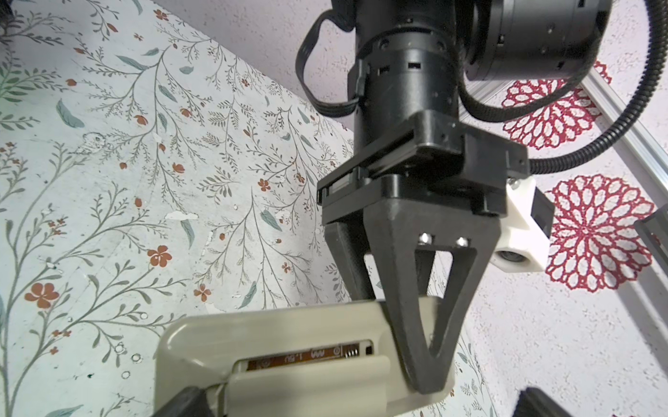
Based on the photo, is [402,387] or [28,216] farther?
[28,216]

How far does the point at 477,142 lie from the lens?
0.403ft

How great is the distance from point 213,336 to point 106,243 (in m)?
0.210

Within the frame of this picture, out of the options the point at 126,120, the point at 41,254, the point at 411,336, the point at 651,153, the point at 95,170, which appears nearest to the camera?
the point at 411,336

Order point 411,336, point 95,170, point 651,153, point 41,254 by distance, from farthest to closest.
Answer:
point 651,153 > point 95,170 > point 41,254 > point 411,336

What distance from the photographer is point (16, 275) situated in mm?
225

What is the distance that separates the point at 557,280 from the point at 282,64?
666mm

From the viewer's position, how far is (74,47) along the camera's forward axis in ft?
1.124

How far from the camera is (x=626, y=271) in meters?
0.505

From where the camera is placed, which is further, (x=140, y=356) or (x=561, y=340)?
(x=561, y=340)

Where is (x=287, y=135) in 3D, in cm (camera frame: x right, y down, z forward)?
(-7.1, -10.7, 52.6)

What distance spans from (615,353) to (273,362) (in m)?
0.648

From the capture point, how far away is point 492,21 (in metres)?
0.151

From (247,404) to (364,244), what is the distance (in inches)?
3.38

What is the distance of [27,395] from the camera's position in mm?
199

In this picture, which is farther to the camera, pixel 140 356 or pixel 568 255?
pixel 568 255

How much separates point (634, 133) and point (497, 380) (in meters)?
0.502

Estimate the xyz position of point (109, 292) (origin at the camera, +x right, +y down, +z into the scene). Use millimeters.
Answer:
(-165, 60, 253)

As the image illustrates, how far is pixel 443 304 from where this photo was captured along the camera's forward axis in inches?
5.81

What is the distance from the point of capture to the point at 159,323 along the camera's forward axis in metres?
0.263

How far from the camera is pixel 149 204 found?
0.310 m

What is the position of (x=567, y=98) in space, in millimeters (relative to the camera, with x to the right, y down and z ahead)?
(503, -221, 648)

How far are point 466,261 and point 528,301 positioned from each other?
23.05 inches
